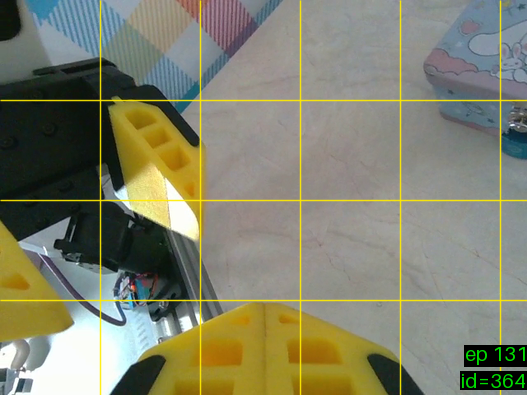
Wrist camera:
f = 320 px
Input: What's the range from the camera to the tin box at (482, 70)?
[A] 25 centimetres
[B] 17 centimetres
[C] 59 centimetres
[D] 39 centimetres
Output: [A]
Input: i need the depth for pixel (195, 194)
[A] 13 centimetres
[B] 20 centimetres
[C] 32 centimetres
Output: [A]
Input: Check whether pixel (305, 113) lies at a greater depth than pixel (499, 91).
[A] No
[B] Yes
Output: [B]
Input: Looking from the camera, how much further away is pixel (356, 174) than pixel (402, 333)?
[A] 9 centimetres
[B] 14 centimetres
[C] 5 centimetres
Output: [A]
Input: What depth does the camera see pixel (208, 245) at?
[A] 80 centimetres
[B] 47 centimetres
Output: [B]
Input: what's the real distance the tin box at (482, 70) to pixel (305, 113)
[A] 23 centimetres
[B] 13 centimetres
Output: [A]
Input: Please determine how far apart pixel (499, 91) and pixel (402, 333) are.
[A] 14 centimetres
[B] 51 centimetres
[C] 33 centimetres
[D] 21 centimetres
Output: [D]
